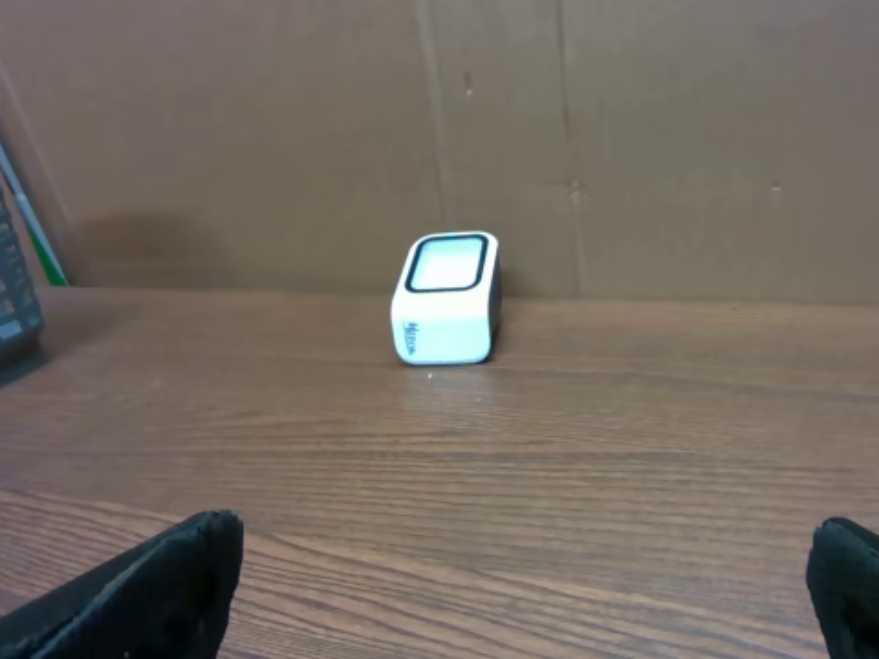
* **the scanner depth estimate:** 52.5 cm
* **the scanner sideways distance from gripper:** Left 7.2 cm
